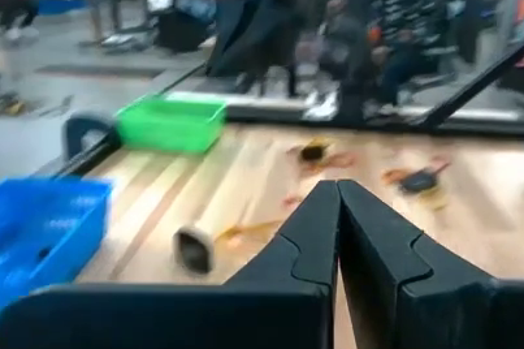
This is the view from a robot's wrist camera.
Prompt: What's the camera's distance to the blue basket seen at (x=14, y=246)? (in centimeters)
Response: 40.7 cm

Prompt: For a straight-on approach to the blue basket seen at (x=14, y=246), what lateral and vertical repositioning does the gripper need first? (in centimeters)
Response: left 29.1 cm; down 19.3 cm

